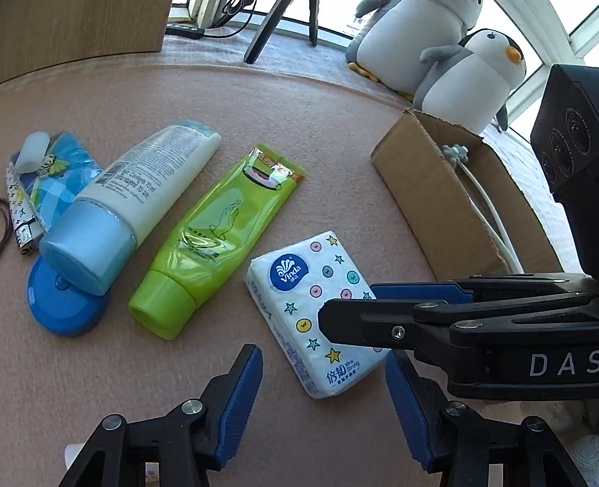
Let me know how far beyond the point at (95, 184) the point at (452, 260) sits along the viewing direction. Reply in plain English. -> Depth-wise, the point at (452, 260) exceeds the point at (95, 184) by 8.4 cm.
Order the point at (322, 212) and the point at (321, 248) by distance to the camera: which is closest? Reply in plain English. -> Depth-wise, of the point at (322, 212) and the point at (321, 248), the nearer is the point at (321, 248).
Along the viewing direction, how far away is the point at (306, 284)? Reply in plain English. -> As far as I can tell, the point at (306, 284) is 13.7 cm from the camera.
From the camera's point of view, is the point at (296, 250) or the point at (189, 99) farther away? Reply in plain English. -> Of the point at (189, 99) and the point at (296, 250), the camera is farther from the point at (189, 99).
